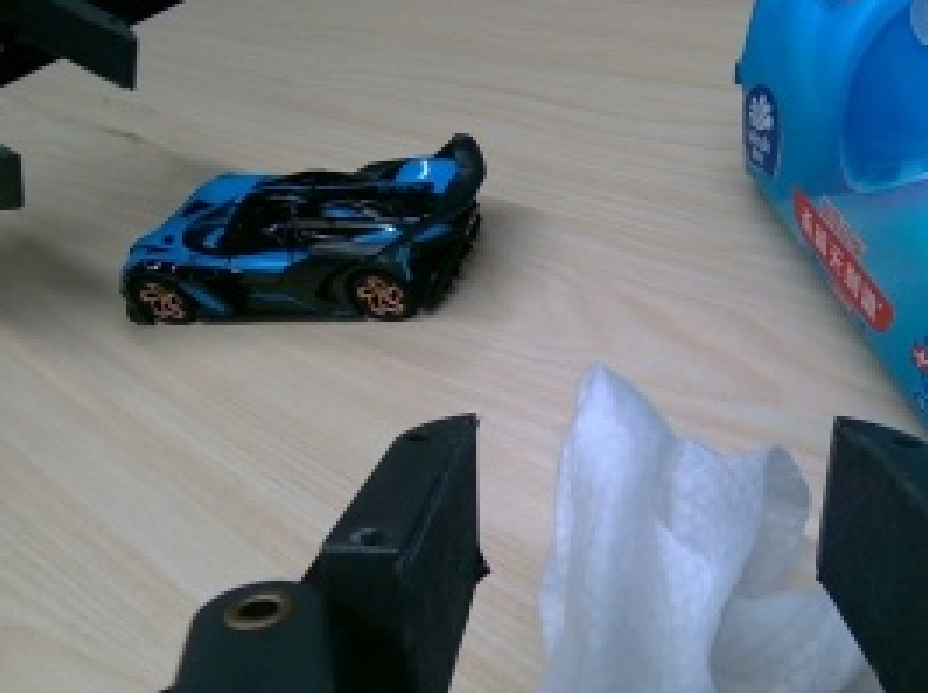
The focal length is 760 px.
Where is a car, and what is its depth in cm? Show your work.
Position in the image: (323, 246)
Edges: (122, 281), (481, 218)
Size in pixels = √((481 - 122)² + (281 - 218)²) = 364 px
Actual size ≈ 13.2 cm
Depth = focal length × actual size / size in pixels = 760 × 13.2 / 364 = 27.6 cm
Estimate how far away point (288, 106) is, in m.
0.412
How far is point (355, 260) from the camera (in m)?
0.253
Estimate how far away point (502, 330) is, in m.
0.251
